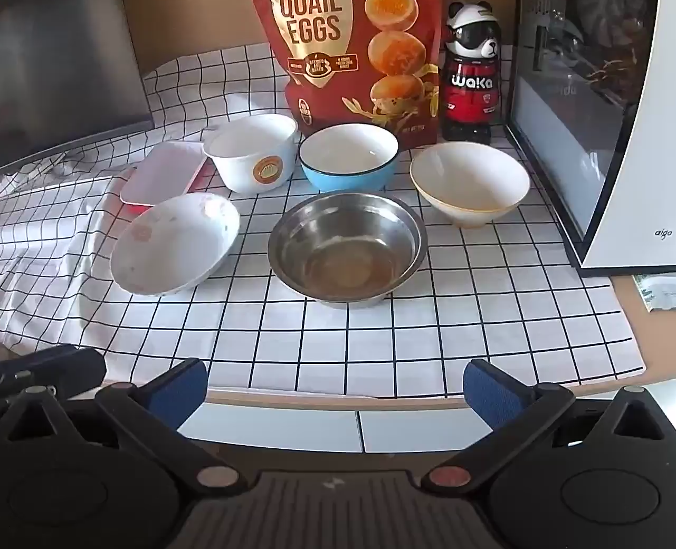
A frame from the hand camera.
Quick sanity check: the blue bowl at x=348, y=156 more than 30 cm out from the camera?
Yep
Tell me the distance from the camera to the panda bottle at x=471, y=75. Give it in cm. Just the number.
52.8
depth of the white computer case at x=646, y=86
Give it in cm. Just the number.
23.7
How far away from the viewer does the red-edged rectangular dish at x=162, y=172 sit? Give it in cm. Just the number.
62.1
